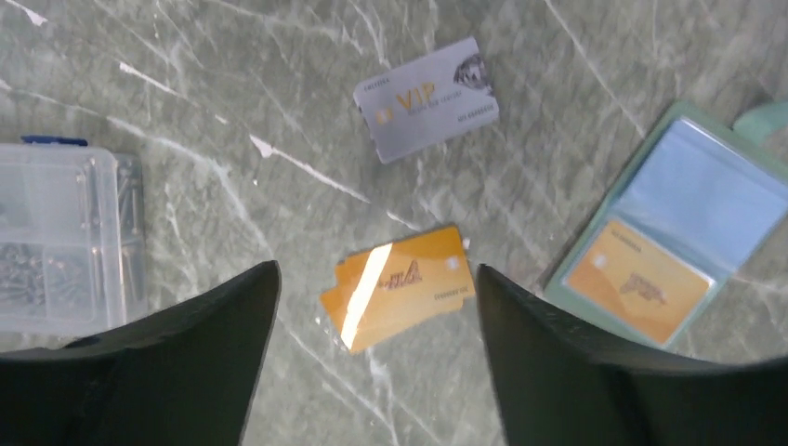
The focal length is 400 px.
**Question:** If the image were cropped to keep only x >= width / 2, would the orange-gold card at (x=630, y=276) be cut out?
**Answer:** no

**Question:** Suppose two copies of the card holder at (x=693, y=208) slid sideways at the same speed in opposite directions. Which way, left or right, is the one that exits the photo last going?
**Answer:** left

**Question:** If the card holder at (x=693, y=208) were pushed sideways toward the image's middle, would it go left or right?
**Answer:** left

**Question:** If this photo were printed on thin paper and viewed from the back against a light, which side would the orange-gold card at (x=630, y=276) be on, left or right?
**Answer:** left

